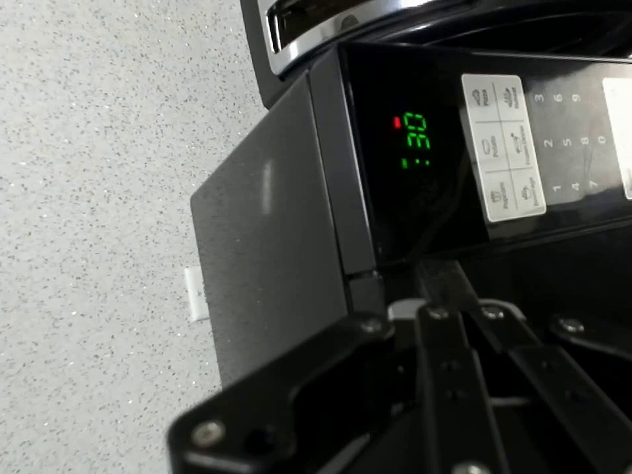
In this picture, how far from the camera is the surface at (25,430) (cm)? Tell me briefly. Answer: The surface at (25,430) has a depth from the camera of 58.2 cm.
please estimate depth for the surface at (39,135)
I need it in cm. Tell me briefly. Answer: The surface at (39,135) has a depth from the camera of 59.9 cm.
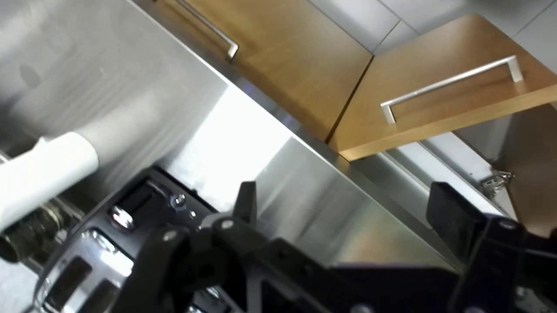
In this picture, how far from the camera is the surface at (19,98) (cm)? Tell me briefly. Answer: The surface at (19,98) has a depth from the camera of 54.9 cm.
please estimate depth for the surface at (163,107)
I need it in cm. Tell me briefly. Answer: The surface at (163,107) has a depth from the camera of 46.3 cm.
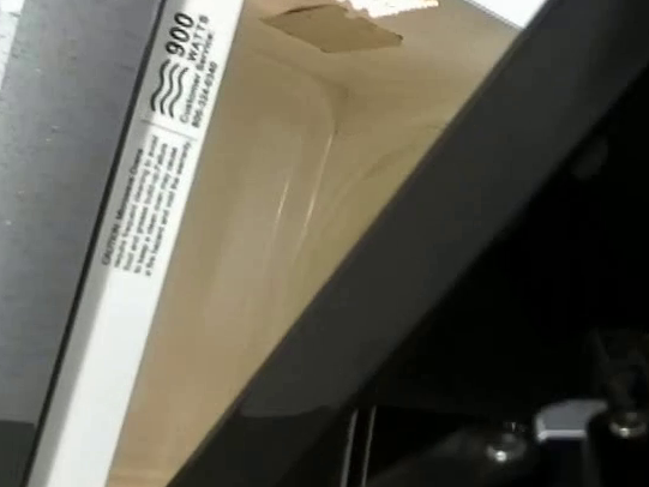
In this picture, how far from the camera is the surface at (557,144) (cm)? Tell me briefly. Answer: The surface at (557,144) has a depth from the camera of 13.3 cm.
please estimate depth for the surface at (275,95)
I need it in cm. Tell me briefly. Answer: The surface at (275,95) has a depth from the camera of 62.6 cm.
